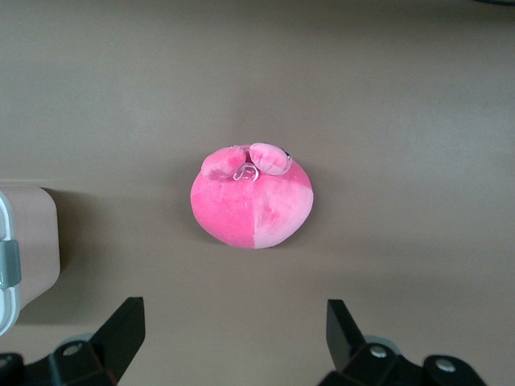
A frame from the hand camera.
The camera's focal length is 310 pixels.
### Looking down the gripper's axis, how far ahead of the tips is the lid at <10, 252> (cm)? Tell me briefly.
Around 26.0 cm to go.

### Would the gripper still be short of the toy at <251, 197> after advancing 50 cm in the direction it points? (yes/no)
No.

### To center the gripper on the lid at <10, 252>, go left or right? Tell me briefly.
Left!

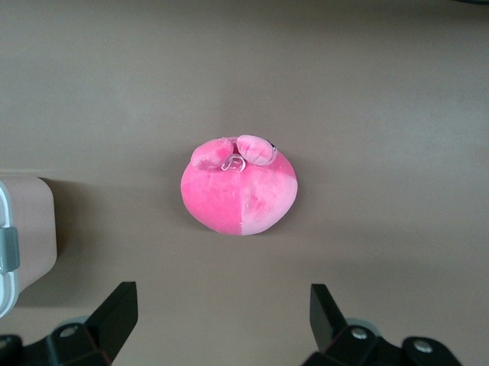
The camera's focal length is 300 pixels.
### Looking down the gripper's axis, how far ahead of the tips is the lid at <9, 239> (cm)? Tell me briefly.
Around 26.0 cm to go.

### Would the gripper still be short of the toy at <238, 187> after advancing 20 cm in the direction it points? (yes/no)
Yes.

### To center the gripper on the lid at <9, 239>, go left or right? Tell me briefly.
Left!

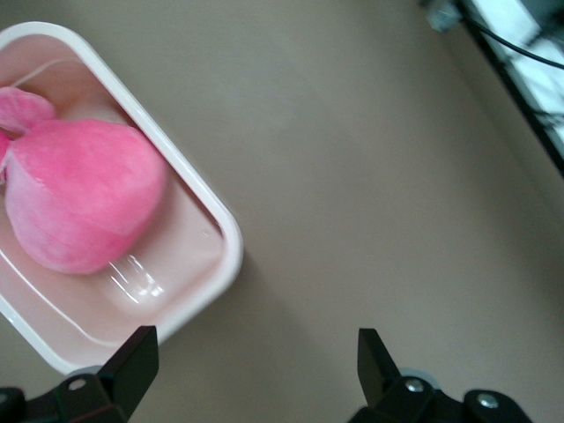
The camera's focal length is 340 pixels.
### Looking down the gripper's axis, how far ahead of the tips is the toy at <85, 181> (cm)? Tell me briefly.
Around 20.9 cm to go.

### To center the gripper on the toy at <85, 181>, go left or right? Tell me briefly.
Left!

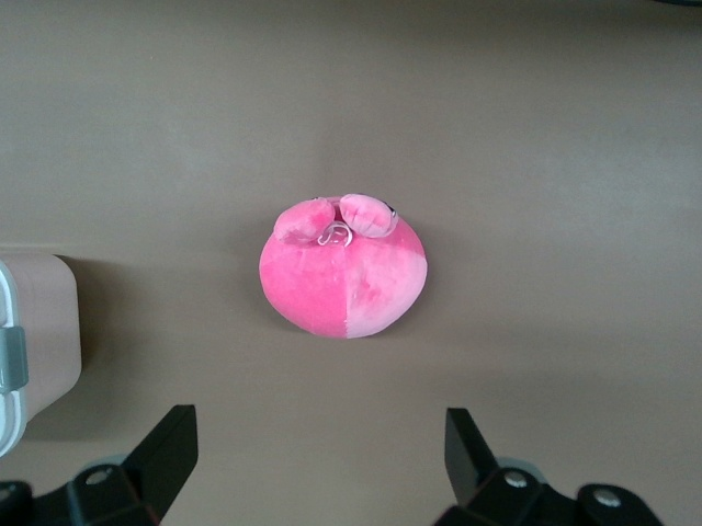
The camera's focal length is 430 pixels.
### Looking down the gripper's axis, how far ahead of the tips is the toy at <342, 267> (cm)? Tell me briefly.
Around 25.8 cm to go.

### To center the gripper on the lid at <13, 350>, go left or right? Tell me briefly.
Left!

